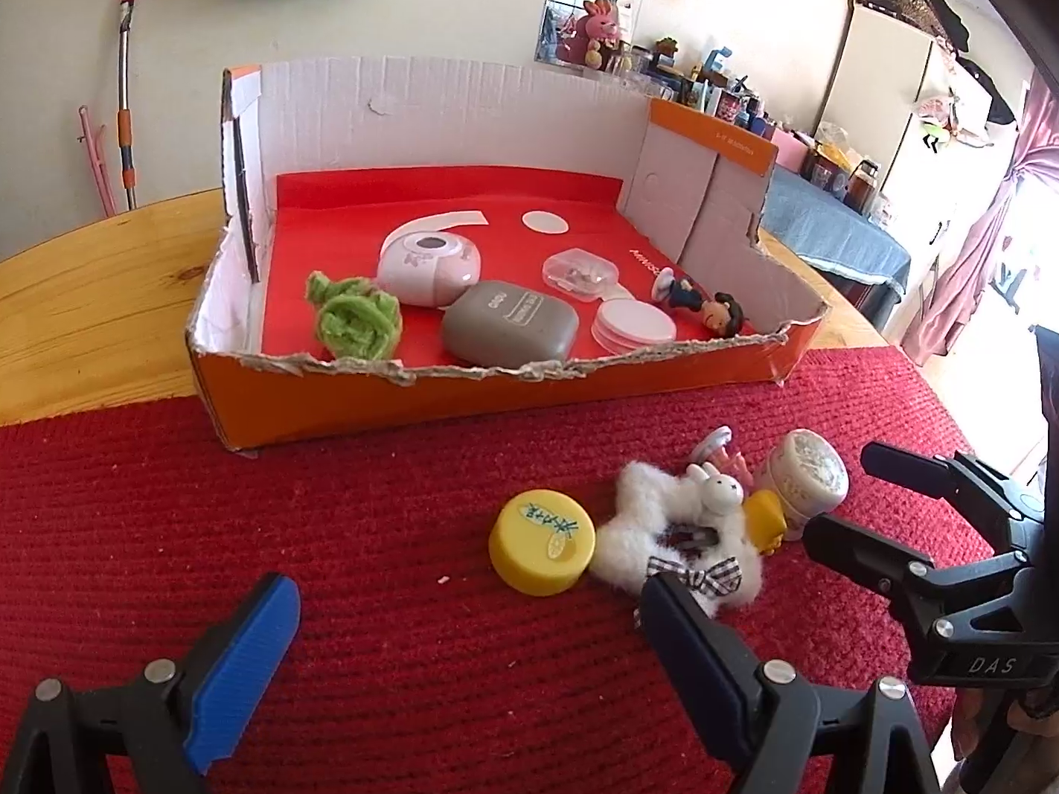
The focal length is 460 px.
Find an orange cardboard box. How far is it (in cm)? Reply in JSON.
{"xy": [692, 174], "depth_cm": 24.2}
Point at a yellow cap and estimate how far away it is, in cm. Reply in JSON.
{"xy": [543, 537], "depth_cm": 12.5}
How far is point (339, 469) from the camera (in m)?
0.146
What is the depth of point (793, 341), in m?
0.164
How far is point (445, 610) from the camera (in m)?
0.122
